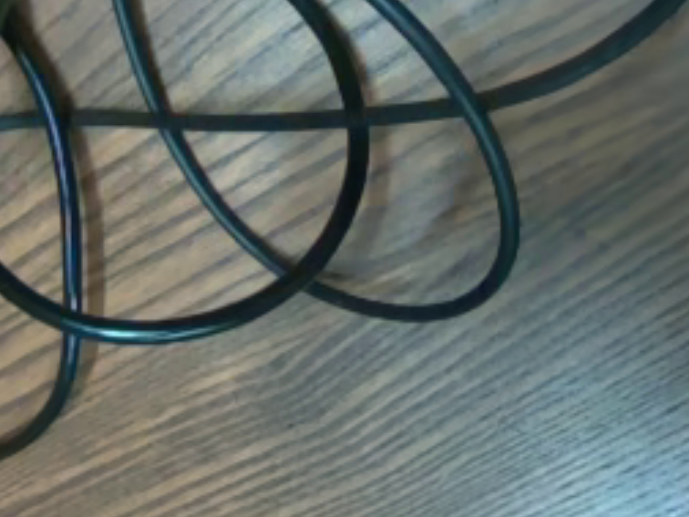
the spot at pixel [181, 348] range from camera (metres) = 0.239
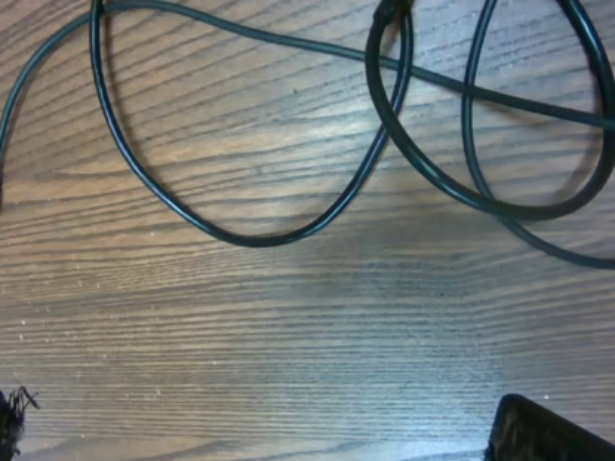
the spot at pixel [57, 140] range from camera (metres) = 0.253
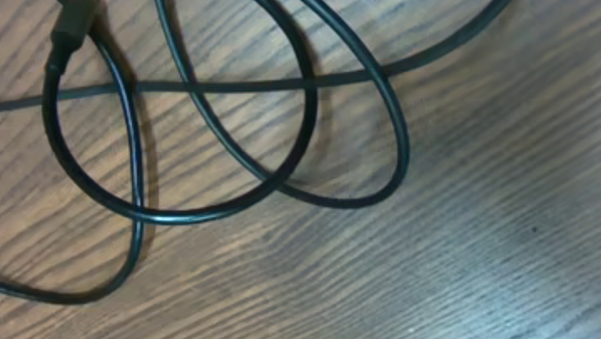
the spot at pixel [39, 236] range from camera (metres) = 0.259
